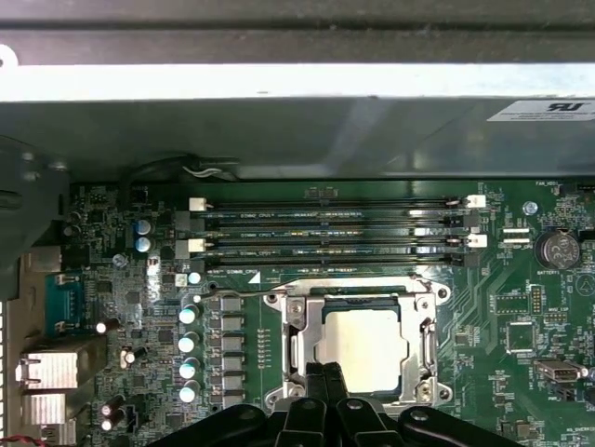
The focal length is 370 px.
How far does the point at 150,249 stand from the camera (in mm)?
195

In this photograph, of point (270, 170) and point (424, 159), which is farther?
point (270, 170)

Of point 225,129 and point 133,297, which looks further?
point 133,297

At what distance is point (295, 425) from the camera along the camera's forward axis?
95mm

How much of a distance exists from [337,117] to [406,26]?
5.2cm

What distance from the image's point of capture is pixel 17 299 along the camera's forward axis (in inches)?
6.55

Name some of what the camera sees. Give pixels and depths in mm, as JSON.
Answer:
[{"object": "cpu cover", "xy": [425, 338], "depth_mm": 198}]

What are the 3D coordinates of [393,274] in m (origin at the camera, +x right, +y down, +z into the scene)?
(0.053, 0.025, 0.202)

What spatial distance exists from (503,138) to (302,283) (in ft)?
0.386

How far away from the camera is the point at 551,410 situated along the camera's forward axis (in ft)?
0.675

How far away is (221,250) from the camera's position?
0.648 ft

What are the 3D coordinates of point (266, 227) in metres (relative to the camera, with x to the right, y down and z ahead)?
(-0.016, -0.001, 0.200)

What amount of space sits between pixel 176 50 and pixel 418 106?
64 millimetres

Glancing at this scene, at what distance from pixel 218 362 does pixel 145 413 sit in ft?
0.158

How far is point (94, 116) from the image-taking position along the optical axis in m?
0.101

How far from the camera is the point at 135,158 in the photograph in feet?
0.500

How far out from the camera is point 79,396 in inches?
7.16

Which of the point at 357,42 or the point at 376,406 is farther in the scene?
the point at 376,406
